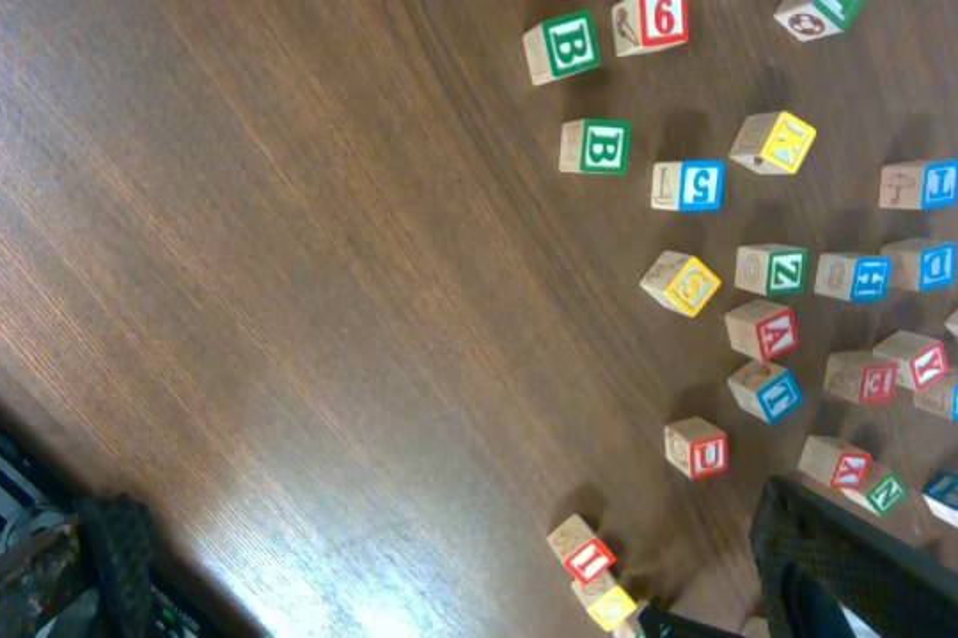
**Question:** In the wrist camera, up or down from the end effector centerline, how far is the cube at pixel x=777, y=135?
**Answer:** Up: 1.9 centimetres.

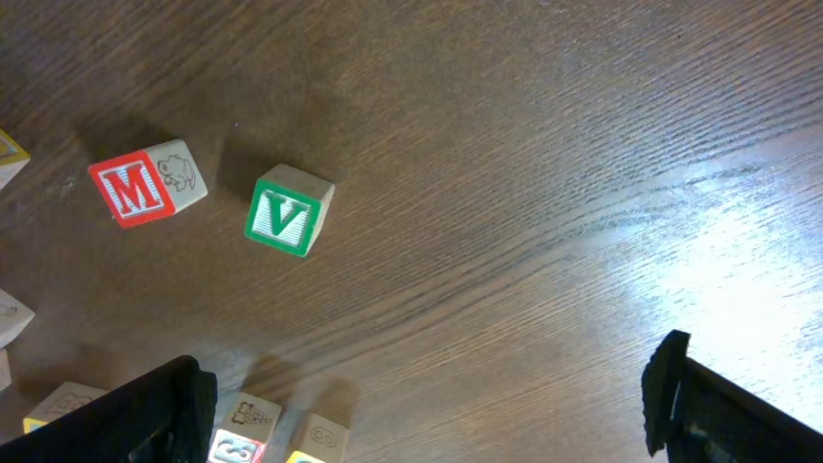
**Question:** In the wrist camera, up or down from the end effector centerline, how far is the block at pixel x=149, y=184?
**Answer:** Up: 1.4 centimetres.

